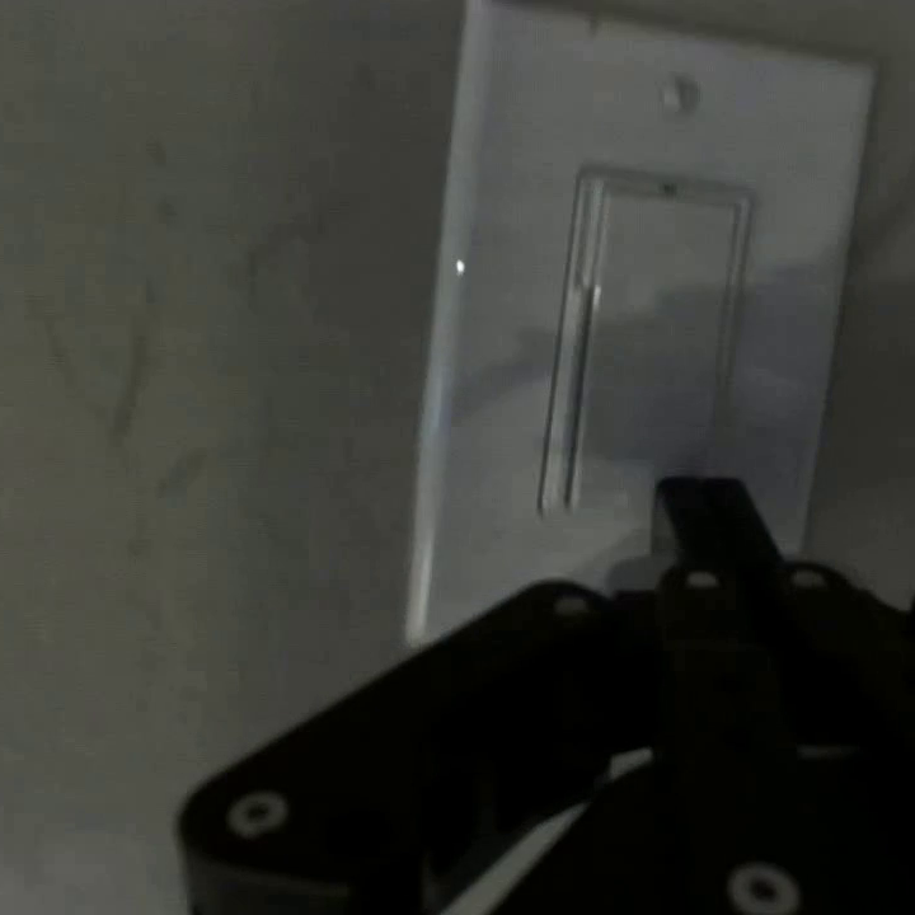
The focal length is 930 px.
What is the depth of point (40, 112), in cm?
15.8
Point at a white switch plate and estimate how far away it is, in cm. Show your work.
Pixel: (653, 156)
Opposite edges: (435, 317), (827, 373)
Size in pixels = sqrt((827 - 435)^2 + (373 - 317)^2) = 396 px
Real size: about 8.0 cm
Depth = focal length * real size / size in pixels = 930 * 8.0 / 396 = 18.8 cm
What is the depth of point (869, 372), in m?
0.194
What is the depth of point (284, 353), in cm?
17.1
